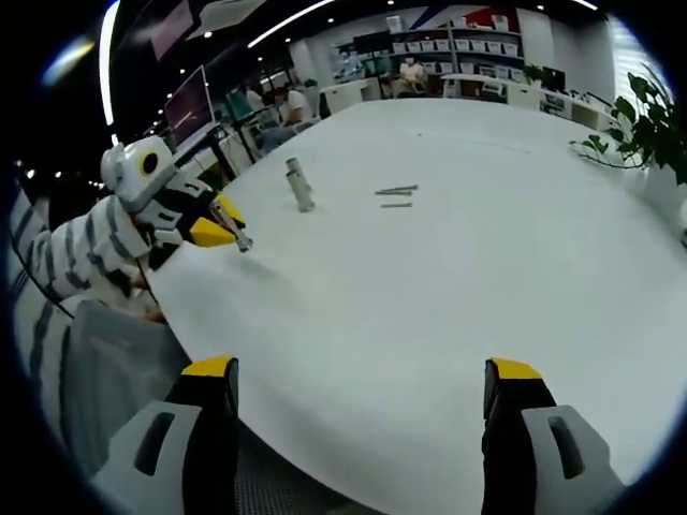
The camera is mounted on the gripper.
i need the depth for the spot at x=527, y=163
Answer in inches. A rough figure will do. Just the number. 12
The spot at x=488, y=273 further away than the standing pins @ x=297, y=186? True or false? false
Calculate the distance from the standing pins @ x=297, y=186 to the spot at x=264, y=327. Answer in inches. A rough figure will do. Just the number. 8
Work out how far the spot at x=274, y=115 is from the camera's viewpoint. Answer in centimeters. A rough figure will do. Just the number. 212
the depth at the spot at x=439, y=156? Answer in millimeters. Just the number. 363
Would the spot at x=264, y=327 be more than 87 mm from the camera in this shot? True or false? true
